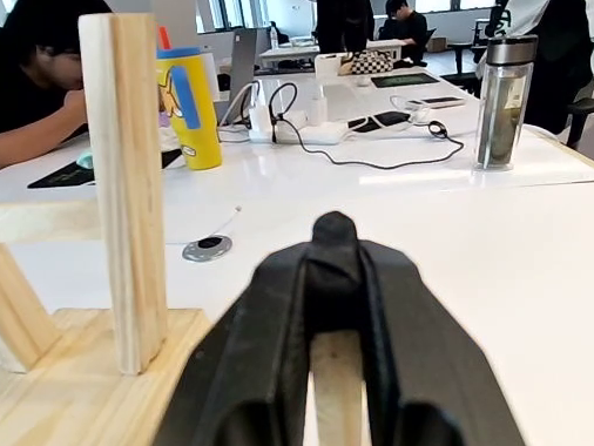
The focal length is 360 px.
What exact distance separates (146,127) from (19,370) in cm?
20.6

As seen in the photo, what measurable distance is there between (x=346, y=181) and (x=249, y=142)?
0.358 metres

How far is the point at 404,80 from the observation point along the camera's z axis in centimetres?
141.5

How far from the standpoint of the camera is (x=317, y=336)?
0.266 feet

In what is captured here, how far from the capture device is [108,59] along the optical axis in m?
0.176

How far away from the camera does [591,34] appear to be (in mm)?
1263

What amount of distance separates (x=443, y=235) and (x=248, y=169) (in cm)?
39.9

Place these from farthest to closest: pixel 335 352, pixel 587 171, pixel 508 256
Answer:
pixel 587 171 > pixel 508 256 > pixel 335 352

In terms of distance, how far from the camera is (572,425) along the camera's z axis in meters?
0.194

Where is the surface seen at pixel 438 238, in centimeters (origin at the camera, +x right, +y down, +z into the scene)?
(16.0, 1.8, 39.2)

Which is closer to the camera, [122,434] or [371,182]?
[122,434]

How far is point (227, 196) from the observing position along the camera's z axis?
572 millimetres

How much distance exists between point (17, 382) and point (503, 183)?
0.574 meters

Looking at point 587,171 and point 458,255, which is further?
point 587,171

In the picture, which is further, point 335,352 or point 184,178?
point 184,178

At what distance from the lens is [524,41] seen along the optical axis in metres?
0.464

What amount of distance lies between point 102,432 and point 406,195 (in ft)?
1.410

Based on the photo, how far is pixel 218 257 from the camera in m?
0.413

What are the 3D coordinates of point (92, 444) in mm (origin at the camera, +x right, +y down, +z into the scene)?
(-117, 127, 208)

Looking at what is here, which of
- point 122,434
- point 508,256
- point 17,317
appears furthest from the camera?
point 508,256

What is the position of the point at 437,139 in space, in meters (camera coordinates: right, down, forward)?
(0.287, -0.171, 0.718)

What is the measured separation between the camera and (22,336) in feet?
0.876

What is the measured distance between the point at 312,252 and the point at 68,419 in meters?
0.231
